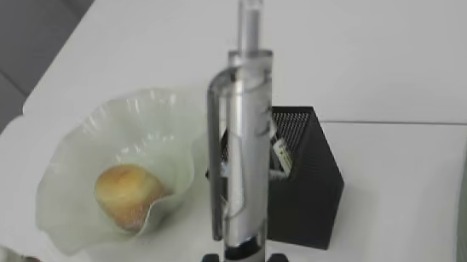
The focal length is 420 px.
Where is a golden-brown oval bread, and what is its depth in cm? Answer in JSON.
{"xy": [128, 190], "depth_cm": 40.6}
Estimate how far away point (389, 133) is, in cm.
41.2
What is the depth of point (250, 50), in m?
0.094
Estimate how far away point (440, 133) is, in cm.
38.9
